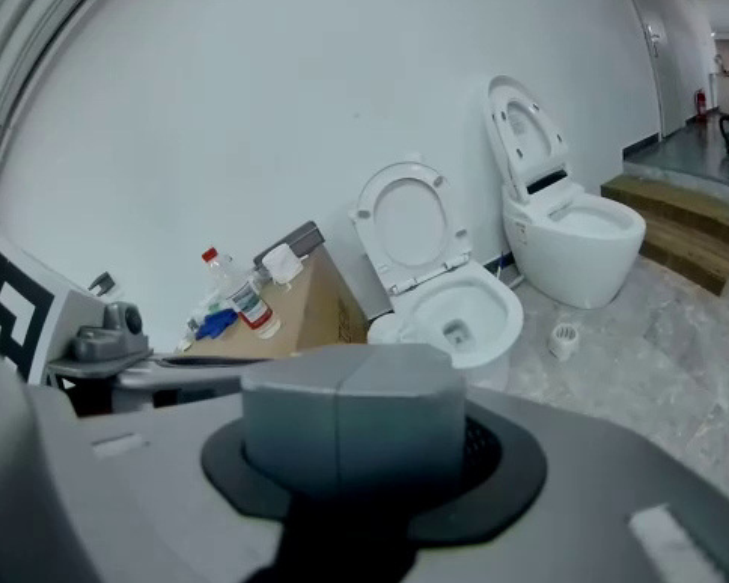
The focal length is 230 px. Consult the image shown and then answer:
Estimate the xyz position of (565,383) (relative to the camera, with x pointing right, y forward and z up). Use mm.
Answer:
(699, 617, -342)

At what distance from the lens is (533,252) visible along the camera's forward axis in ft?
2.765

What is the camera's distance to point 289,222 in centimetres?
92.4

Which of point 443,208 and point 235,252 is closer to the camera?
point 443,208

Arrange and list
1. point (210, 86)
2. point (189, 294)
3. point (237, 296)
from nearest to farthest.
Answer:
point (237, 296)
point (210, 86)
point (189, 294)

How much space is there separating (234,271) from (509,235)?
1.144 meters

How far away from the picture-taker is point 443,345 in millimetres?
782

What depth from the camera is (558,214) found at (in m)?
0.777

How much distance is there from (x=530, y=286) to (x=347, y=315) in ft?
3.073

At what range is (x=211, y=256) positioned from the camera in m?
0.404

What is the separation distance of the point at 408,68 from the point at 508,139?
0.506 m

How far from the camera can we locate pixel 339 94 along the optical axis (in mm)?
703

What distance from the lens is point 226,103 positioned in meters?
0.650

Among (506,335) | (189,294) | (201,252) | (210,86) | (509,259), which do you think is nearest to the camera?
(506,335)

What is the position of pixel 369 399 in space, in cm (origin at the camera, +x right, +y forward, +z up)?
(0.1, 5.5, -2.8)

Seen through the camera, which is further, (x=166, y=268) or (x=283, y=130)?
(x=166, y=268)

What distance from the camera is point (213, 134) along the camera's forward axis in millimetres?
701

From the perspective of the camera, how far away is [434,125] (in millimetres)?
801

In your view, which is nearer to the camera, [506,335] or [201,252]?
[506,335]

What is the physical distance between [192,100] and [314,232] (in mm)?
783

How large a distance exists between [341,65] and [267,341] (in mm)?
1008

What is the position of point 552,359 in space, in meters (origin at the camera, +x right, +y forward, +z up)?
(0.711, 0.709, -0.276)

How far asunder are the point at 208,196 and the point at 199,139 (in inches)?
9.66
